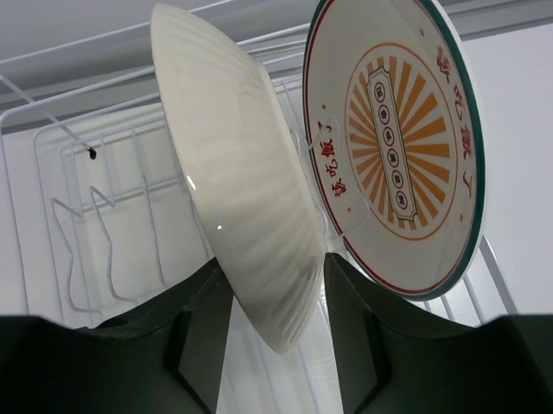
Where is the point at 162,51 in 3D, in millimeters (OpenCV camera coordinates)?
(-42, -56, 118)

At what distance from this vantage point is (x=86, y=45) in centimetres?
33.9

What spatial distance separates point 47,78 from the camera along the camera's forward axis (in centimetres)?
35.4

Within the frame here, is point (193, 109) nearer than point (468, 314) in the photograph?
Yes

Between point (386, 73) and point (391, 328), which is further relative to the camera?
point (386, 73)

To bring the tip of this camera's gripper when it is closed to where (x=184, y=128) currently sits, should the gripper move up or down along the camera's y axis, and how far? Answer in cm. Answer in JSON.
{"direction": "up", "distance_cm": 5.0}

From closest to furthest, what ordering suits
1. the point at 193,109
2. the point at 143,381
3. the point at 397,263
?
1. the point at 143,381
2. the point at 193,109
3. the point at 397,263

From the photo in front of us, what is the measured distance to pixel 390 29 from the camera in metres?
0.17

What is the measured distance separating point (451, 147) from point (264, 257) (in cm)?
10.3

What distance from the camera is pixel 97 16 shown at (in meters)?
0.32

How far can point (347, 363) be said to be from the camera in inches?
3.90

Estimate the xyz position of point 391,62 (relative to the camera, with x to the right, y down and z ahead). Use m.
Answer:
(0.060, -0.082, 0.185)

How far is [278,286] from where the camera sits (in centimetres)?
13.8

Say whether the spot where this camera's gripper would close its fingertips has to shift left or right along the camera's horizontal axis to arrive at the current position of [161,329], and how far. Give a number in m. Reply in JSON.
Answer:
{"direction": "left", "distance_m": 0.021}

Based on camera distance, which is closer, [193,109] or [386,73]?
[193,109]

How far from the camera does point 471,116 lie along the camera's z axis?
5.21 inches

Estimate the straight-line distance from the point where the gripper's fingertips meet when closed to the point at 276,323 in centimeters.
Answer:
2.7

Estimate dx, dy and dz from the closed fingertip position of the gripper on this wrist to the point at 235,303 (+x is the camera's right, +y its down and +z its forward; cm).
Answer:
(-4.0, 6.2, 15.7)

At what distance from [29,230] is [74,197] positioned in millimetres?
52

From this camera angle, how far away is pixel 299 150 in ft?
1.10

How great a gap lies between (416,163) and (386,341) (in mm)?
153

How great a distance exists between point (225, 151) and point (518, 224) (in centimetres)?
31.3

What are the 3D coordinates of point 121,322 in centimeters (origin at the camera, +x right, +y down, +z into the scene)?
(-3.6, 2.5, 7.4)

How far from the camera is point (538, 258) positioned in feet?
1.02

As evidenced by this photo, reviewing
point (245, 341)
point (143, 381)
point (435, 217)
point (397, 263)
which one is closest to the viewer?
point (143, 381)

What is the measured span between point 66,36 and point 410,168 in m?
0.35

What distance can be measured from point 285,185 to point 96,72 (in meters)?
0.32
